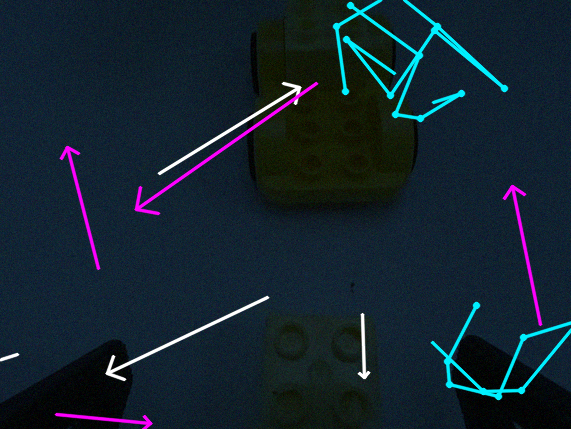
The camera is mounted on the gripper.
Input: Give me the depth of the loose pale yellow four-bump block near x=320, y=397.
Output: Approx. 9.8 centimeters
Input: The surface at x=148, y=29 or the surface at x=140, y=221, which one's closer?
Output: The surface at x=140, y=221
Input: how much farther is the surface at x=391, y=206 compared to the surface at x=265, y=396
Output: Approx. 5.0 centimeters
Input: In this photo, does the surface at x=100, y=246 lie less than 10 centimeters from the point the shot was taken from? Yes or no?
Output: No
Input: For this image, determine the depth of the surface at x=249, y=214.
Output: Approx. 14.8 centimeters
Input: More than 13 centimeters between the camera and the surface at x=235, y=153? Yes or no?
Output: Yes
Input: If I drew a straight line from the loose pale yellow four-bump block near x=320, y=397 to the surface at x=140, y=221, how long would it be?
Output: Approx. 9.5 centimeters
